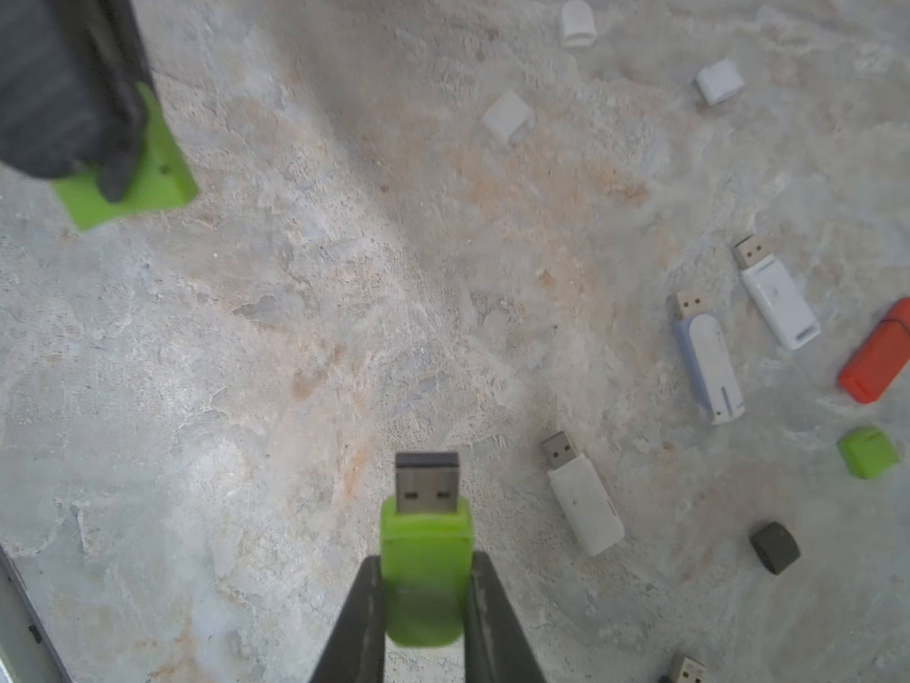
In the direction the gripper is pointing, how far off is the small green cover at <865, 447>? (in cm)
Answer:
Around 9.5 cm.
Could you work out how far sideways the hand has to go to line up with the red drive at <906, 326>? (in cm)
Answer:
23.8 cm right.
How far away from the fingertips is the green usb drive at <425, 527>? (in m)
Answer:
Around 0.020 m.
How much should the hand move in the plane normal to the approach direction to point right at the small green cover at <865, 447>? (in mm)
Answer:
211 mm right / 46 mm down.
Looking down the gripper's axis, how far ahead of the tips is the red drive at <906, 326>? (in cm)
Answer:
Around 12.5 cm.
